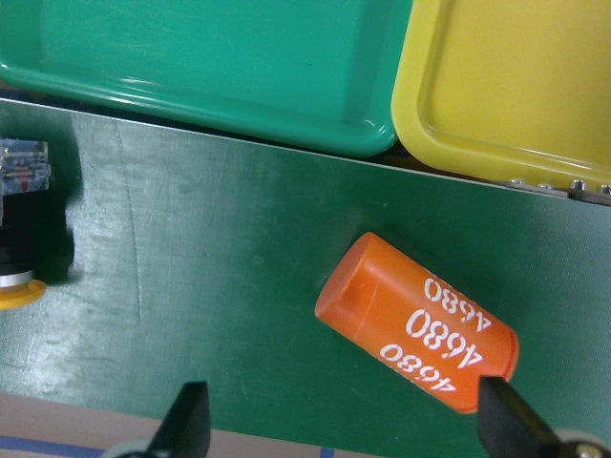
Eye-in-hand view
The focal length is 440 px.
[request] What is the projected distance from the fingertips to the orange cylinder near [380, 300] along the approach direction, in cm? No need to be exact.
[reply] It's 3 cm.
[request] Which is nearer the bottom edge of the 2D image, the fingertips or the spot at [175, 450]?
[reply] The spot at [175, 450] is nearer the bottom of the 2D image than the fingertips.
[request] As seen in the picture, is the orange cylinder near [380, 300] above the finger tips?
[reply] Yes.
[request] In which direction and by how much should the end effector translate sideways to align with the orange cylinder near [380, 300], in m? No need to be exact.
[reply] 0.02 m right to line up with the orange cylinder near [380, 300].
